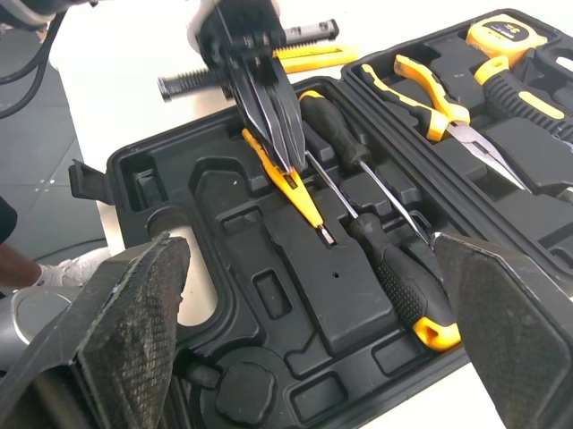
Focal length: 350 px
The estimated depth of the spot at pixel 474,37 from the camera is 29.5 centimetres.
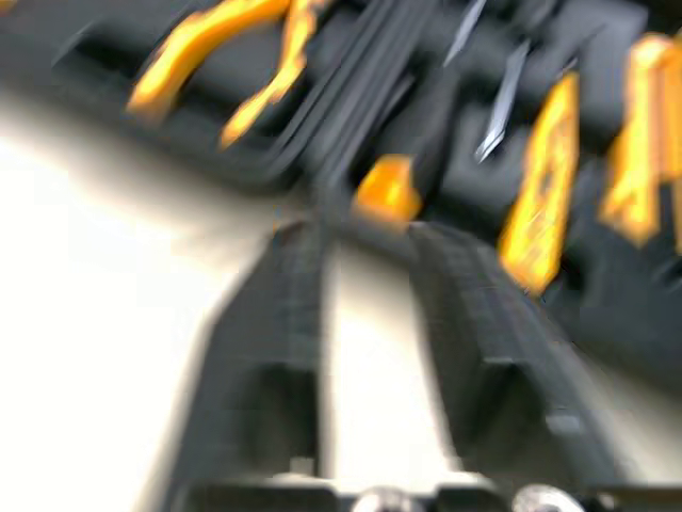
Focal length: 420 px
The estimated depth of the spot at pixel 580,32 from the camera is 22.1 centimetres.
